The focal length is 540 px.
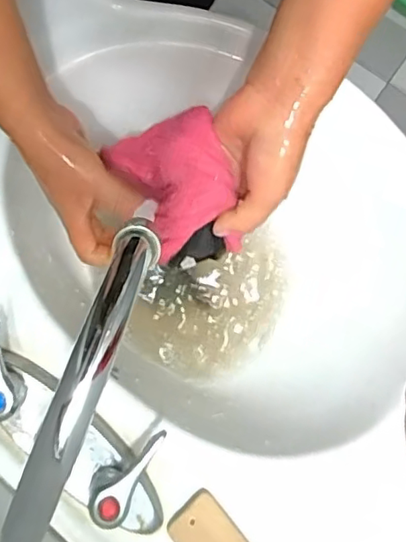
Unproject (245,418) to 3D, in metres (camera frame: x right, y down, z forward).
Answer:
(0.033, 0.120, 0.528)

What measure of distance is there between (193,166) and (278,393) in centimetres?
24.2

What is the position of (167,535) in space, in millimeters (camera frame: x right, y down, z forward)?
(-30, 182, 452)

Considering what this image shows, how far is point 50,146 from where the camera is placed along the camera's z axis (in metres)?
0.380

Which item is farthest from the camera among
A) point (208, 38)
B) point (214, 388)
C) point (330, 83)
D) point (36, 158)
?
point (214, 388)

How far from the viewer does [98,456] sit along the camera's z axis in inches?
17.03

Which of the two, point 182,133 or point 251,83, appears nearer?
point 251,83

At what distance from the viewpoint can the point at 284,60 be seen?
0.351 meters

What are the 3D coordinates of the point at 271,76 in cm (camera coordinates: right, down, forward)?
(4.8, -13.3, 35.7)

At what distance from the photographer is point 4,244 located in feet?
1.446

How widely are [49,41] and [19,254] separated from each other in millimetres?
193

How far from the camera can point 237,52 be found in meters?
0.477

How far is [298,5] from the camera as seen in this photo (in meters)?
0.342

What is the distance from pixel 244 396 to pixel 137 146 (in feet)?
0.817

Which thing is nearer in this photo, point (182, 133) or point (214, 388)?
point (182, 133)

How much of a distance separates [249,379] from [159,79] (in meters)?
0.294

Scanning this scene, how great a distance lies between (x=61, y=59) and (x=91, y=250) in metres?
0.176

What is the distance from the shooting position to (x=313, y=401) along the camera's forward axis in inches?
20.74

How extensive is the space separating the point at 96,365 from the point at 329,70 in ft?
0.791

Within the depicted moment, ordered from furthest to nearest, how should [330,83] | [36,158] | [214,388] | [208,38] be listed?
1. [214,388]
2. [208,38]
3. [36,158]
4. [330,83]

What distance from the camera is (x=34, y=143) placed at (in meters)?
0.378

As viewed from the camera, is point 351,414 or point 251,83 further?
point 351,414

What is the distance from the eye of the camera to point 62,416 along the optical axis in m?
0.222
